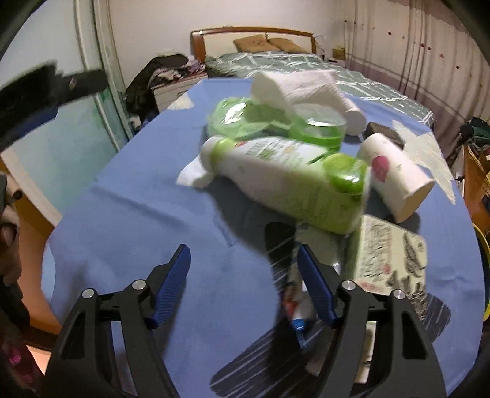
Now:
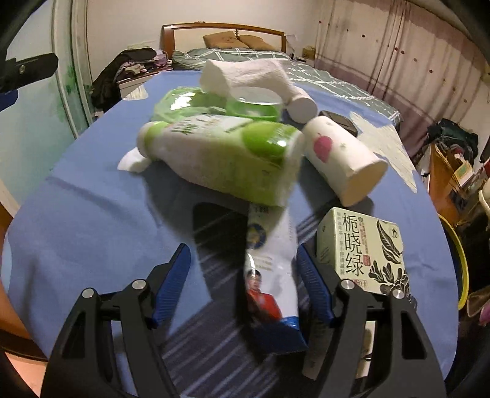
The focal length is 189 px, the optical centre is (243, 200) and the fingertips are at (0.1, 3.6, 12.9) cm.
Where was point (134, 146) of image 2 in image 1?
[192, 159]
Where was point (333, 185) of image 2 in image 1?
[388, 204]
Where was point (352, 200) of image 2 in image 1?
[404, 218]
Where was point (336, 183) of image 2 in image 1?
[392, 203]
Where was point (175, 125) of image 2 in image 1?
[247, 148]
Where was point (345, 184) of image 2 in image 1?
[401, 204]
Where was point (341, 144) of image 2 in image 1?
[397, 165]
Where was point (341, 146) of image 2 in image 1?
[398, 166]
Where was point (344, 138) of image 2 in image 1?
[398, 157]
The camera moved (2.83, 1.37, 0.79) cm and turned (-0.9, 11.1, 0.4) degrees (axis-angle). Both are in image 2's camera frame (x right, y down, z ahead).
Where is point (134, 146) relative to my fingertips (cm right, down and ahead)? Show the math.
Same point in image 1: (192, 159)
Lens distortion: too large to triangulate
Estimated depth ≈ 20.0 cm
Right of the camera ≈ -13.5 cm
Down from the camera ≈ -6.7 cm
From the fingertips = (right, down, depth) - fingertips = (-13.5, -6.7, 20.0) - (0.1, 3.6, 12.9) = (-13.6, -10.3, 7.1) cm
If I closed now, would that point be between the fingertips? no
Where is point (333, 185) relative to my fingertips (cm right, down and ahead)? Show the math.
Same point in image 1: (388, 204)
Lens distortion: too large to triangulate
Estimated depth ≈ 16.0 cm
Right of the camera ≈ 8.3 cm
Down from the camera ≈ -1.4 cm
From the fingertips = (right, down, depth) - fingertips = (8.3, -1.4, 16.0) - (0.1, 3.6, 12.9) = (8.2, -5.0, 3.1) cm
If I closed now, would that point be between the fingertips? no
